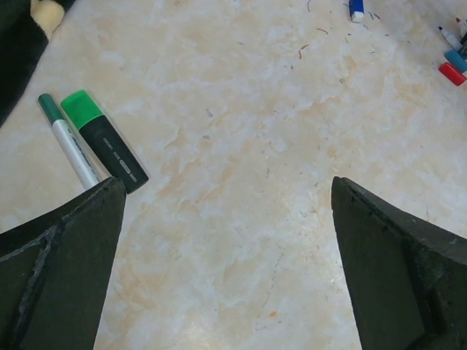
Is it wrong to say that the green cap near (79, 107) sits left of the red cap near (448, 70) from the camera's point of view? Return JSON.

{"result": "no"}

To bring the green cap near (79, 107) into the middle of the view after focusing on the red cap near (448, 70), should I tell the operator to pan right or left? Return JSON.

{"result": "left"}

